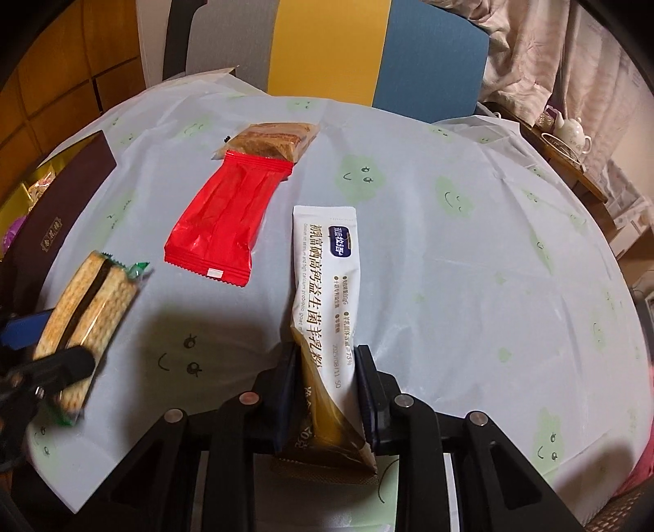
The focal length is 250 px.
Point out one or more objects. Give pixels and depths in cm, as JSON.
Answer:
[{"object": "long white sachet", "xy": [324, 278], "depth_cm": 13.6}, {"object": "pale smiley-print cloth", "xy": [469, 286], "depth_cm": 15.9}]

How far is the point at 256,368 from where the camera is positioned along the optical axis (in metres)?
0.12

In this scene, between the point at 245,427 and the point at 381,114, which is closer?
the point at 245,427

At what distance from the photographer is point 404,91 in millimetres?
636

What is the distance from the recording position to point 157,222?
15.7cm

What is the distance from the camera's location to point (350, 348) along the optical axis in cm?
11.1

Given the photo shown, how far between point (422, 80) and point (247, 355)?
94.8cm

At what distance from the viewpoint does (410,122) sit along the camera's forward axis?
1.017ft

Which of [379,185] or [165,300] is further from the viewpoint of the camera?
[379,185]

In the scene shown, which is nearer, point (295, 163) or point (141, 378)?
point (141, 378)

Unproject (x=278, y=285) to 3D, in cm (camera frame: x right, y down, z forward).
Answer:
(-2.6, 0.0, 14.2)

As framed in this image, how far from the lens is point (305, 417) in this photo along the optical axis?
9.2cm

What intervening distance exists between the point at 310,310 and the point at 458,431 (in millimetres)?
84

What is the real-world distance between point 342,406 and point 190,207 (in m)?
0.15

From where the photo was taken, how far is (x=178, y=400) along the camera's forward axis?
10.1 centimetres

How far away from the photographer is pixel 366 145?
0.795 feet

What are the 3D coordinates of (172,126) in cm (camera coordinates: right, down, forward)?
(-20.8, -21.9, 24.7)

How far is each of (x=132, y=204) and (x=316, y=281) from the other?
0.594 ft
